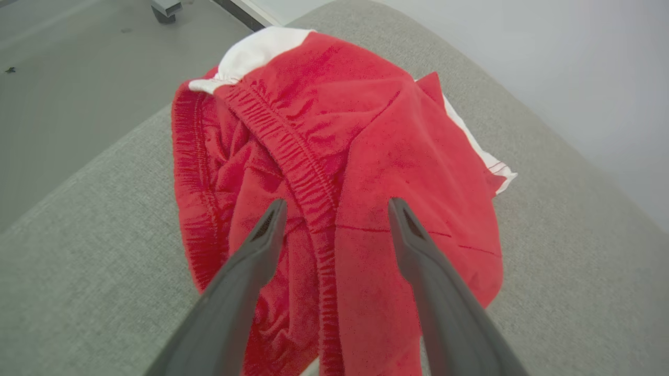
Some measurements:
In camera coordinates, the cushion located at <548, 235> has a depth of 20.0 centimeters.
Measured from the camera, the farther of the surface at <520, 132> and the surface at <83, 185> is the surface at <520, 132>.
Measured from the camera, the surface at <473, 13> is 32.7 centimeters away.
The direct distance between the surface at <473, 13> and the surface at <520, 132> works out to 19.7 centimeters.
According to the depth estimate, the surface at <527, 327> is 16.4 centimeters from the camera.
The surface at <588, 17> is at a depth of 26.6 centimeters.
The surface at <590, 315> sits 18.2 centimeters from the camera.
